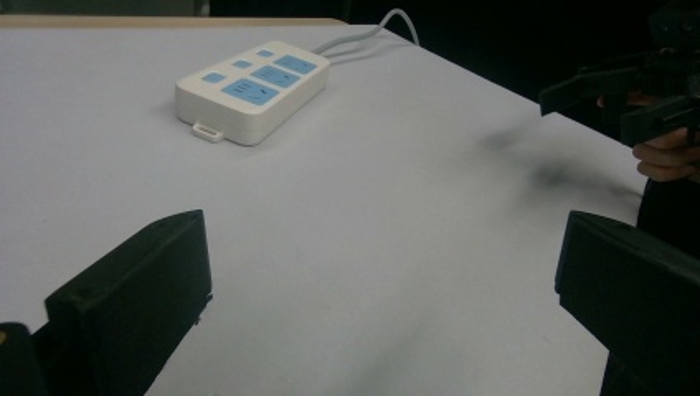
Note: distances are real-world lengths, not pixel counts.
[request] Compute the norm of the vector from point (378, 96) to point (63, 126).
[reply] approximately 29.4 centimetres
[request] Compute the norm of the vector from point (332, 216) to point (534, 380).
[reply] approximately 14.5 centimetres
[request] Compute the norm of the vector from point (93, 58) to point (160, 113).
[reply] approximately 10.4 centimetres
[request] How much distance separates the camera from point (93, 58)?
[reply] approximately 31.1 centimetres
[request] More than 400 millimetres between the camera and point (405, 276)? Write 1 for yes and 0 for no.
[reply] 0
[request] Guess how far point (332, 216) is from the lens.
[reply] approximately 23.9 centimetres
